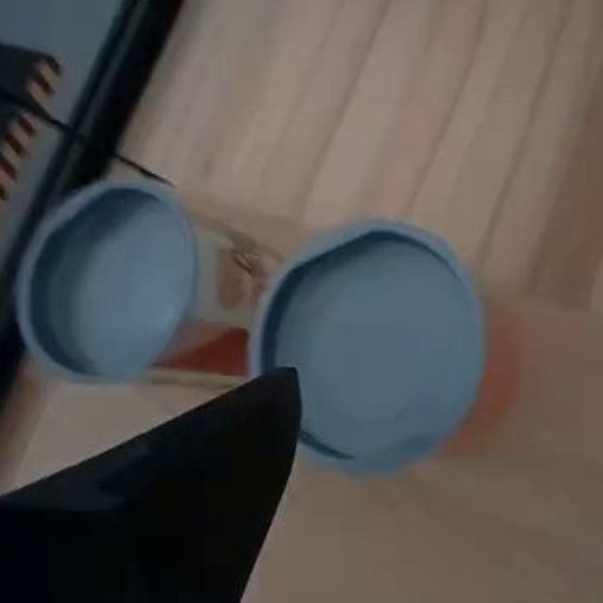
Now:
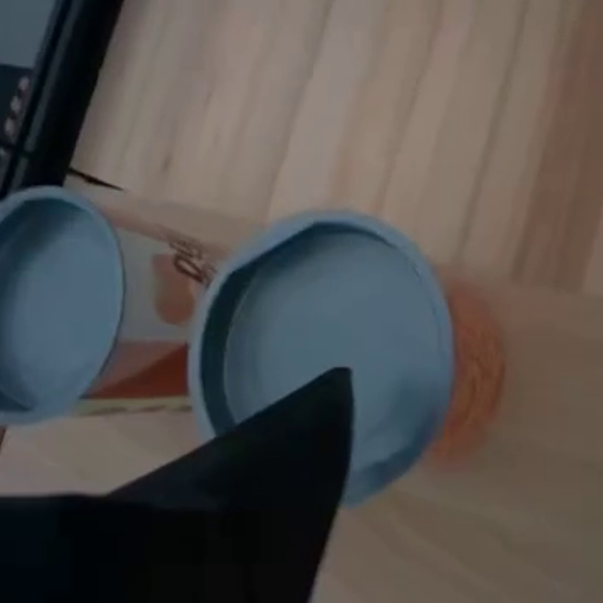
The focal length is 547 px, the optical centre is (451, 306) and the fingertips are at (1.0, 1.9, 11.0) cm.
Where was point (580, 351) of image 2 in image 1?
[587, 362]
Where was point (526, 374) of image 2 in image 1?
[536, 379]
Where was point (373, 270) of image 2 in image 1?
[420, 275]
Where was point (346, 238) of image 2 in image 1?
[399, 246]
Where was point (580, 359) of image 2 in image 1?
[587, 369]
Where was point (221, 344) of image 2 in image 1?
[275, 332]
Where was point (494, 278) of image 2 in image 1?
[509, 290]
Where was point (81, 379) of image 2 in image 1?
[148, 350]
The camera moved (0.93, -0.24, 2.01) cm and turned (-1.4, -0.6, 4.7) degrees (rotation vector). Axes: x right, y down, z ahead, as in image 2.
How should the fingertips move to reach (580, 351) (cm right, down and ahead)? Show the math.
Same point in image 1: (587, 362)
Lens distortion: small, but the point shifts too little to triangulate reliably
Depth ≈ 15.7 cm
Right of the camera = (x - centre x) * depth / focal length = (580 - 451) * 15.7 / 547 = 3.7 cm
Down from the camera = (y - centre y) * depth / focal length = (351 - 306) * 15.7 / 547 = 1.3 cm
Offset = (right, down, depth) - fingertips = (3.7, 1.3, 15.7) - (1.0, 1.9, 11.0) = (2.7, -0.6, 4.7) cm
Between the fingers? no
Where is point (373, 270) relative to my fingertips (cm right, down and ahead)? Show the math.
Same point in image 1: (420, 275)
Lens distortion: small
Without the rotation = (420, 275) rotated by (1.4, 0.6, -4.7) degrees = (423, 264)
Parallax in x = 423 - 373 = 50 px
Pixels from centre = 423 - 451 = -28 px
Depth = (focal length * move right - pixels from centre * move ahead) / parallax = (547 * 0.93 - (-28) * 2.01) / 50 = (508.71 - (-56.28)) / 50 = 564.99 / 50 = 11.3 cm
Right of the camera = (x - centre x) * depth / focal length = (373 - 451) * 11.3 / 547 = -1.6 cm
Down from the camera = (y - centre y) * depth / focal length = (270 - 306) * 11.3 / 547 = -0.7 cm
Offset = (right, down, depth) - fingertips = (-1.6, -0.7, 11.3) - (1.0, 1.9, 11.0) = (-2.6, -2.6, 0.3) cm
Between the fingers? no
